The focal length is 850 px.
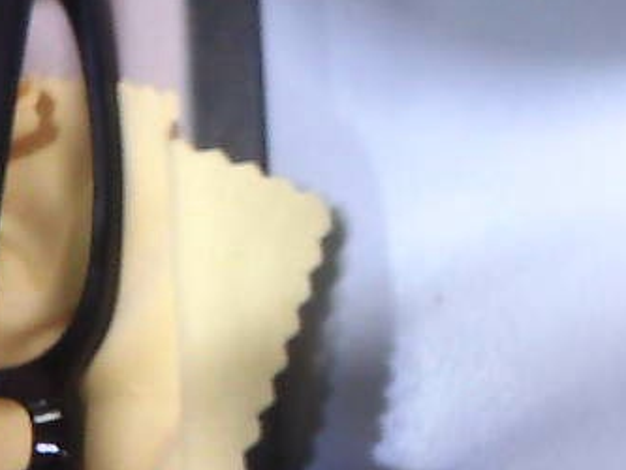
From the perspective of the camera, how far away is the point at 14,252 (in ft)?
0.382

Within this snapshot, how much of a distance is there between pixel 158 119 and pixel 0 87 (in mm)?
18

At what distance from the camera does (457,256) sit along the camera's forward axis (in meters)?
0.099

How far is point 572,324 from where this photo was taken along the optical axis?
0.092 meters

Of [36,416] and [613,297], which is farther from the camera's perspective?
[36,416]

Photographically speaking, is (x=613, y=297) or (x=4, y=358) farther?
(x=4, y=358)

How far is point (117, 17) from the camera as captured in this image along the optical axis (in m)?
0.111

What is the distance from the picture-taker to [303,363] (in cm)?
11.0

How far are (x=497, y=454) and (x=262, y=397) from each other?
0.027 meters

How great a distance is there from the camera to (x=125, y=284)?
10.8 centimetres

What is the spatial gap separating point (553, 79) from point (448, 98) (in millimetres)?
13

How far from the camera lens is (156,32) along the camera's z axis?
0.352 ft

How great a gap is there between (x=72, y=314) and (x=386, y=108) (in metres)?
0.047

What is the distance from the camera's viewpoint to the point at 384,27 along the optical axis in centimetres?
10.3

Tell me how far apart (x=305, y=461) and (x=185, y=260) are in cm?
3.2

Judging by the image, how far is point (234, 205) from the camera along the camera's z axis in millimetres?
97

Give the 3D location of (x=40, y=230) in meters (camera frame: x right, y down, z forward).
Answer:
(-0.035, -0.001, 0.115)

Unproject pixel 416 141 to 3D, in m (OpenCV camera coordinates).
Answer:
(0.012, -0.011, 0.102)

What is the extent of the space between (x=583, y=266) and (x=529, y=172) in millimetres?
12

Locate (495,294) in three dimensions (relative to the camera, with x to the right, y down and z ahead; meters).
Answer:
(0.021, 0.007, 0.097)
